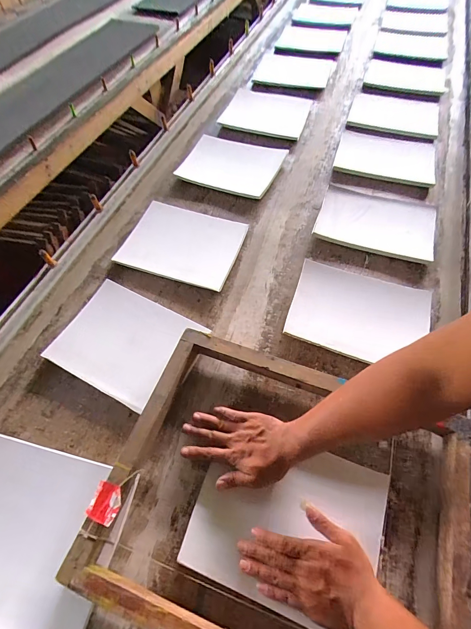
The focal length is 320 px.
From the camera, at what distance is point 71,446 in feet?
1.792

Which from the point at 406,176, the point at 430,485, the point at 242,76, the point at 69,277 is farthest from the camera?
the point at 242,76

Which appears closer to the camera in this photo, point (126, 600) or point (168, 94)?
point (126, 600)

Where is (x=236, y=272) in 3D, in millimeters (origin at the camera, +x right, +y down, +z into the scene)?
(3, -95, 726)

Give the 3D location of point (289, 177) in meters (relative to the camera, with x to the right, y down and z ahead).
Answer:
(0.143, -0.362, 0.855)

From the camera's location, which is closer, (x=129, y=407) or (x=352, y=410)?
(x=352, y=410)

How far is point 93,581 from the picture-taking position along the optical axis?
1.367 ft

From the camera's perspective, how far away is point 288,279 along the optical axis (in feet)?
2.342

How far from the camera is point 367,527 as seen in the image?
0.466m

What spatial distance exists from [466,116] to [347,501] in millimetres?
1083

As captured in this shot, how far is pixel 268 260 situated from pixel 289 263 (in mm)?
47

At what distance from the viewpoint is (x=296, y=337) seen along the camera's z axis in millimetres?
629

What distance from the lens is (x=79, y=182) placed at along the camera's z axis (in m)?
1.367

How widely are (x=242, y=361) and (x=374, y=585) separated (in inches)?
13.67

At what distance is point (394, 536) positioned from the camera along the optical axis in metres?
0.473

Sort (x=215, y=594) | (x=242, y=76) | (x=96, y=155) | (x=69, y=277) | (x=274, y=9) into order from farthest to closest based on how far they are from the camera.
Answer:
(x=274, y=9), (x=96, y=155), (x=242, y=76), (x=69, y=277), (x=215, y=594)

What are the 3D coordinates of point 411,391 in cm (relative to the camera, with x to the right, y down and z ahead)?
(19.1, 8.3, 35.0)

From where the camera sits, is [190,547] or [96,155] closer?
[190,547]

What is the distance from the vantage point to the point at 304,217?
795 mm

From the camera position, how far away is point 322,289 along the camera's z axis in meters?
0.690

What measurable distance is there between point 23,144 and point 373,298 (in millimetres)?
1140

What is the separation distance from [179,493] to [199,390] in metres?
0.169

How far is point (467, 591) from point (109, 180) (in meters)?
1.614
